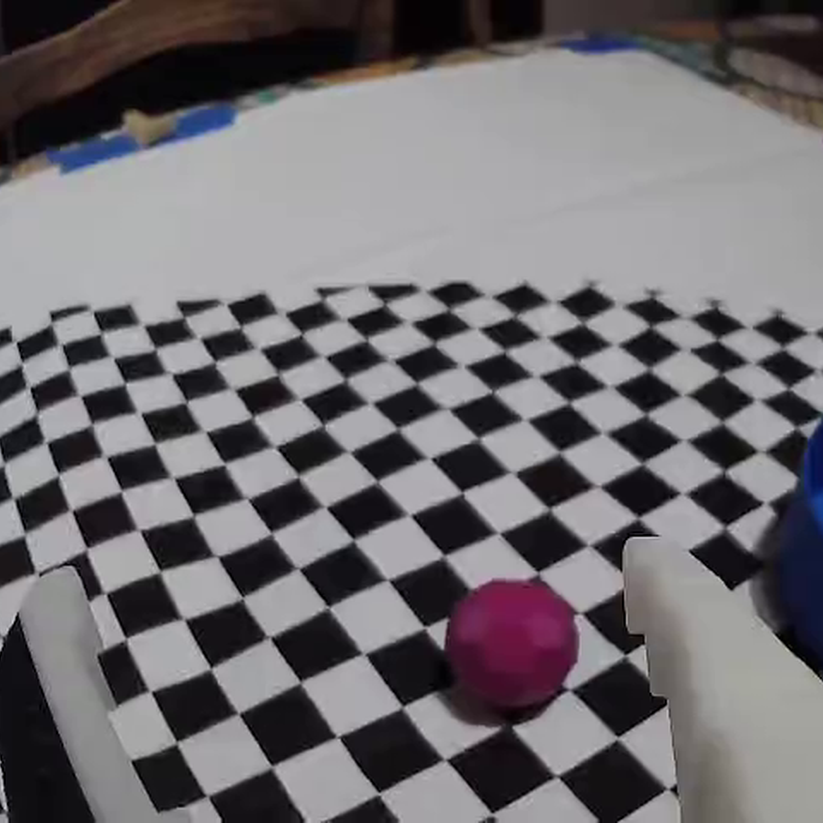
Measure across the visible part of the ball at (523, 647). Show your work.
Actual size ≈ 3.4 cm
Edge pixels: (444, 651), (578, 645)
Size in pixels = √((578 − 444)² + (651 − 645)²) = 134 px
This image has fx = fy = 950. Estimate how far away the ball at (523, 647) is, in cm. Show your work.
Depth = focal length × actual size ÷ size in pixels = 950 × 3.4 ÷ 134 = 24.1 cm
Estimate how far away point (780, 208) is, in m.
0.507
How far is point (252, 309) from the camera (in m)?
0.392
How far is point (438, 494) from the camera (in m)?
0.304
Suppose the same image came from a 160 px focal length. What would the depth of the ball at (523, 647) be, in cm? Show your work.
Depth = focal length × actual size ÷ size in pixels = 160 × 3.4 ÷ 134 = 4.1 cm
